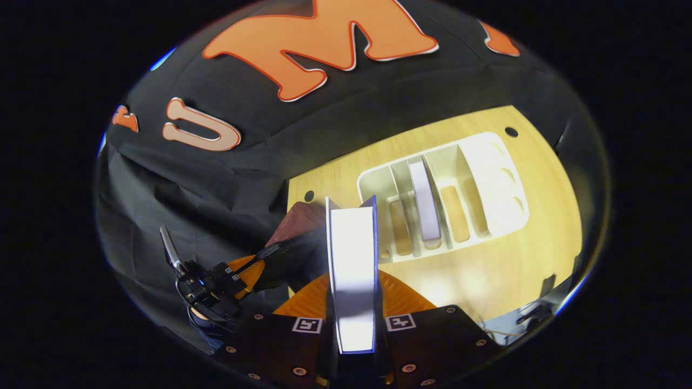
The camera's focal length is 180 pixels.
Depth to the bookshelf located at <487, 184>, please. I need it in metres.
0.264m.

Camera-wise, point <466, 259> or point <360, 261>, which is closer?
Point <360, 261>.

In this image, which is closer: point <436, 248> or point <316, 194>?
Point <436, 248>.

